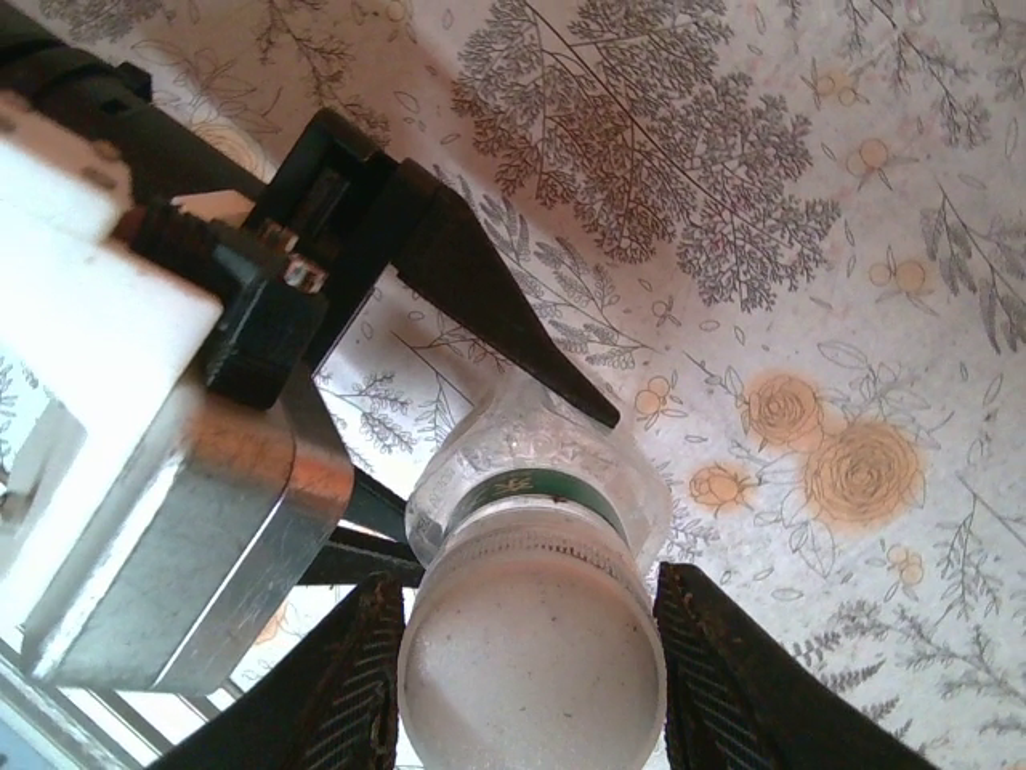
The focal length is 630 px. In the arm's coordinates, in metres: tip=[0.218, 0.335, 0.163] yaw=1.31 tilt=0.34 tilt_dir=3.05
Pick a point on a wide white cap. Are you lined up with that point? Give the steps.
Wide white cap: at (529, 666)
Where the gripper would land: (528, 600)
Gap right in the image ≈ 0.001 m
Gap up in the image ≈ -0.003 m
Image right, in the arm's axes = (cos(yaw), sin(yaw)) = (cos(1.31), sin(1.31)) = (0.258, 0.966)
Image up, in the arm's axes = (-sin(yaw), cos(yaw)) = (-0.966, 0.258)
Move = gap right × image right + gap up × image up = 0.001 × (0.258, 0.966) + (-0.003) × (-0.966, 0.258) = (0.003, 0.000) m
New position = tip + move = (0.218, 0.335) + (0.003, 0.000) = (0.221, 0.335) m
Length of the move = √(0.003² + 0.000²) = 0.003 m
Lined up (within 0.02 m)? 0.003 < 0.02, so yes
